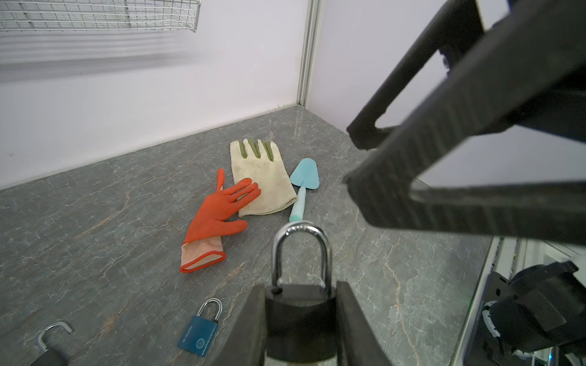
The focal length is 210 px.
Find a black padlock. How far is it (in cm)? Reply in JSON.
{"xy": [301, 319], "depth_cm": 8.5}
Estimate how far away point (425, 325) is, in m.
0.32
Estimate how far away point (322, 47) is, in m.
0.72
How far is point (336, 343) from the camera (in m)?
0.09
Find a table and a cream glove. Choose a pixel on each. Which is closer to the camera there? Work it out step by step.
Table: pixel (95, 221), depth ≈ 37.2 cm
Cream glove: pixel (263, 180), depth ≈ 48.3 cm
Compare the depths: 37.2 < 48.3
Closer: table
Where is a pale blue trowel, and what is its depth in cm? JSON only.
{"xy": [304, 177], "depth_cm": 50.3}
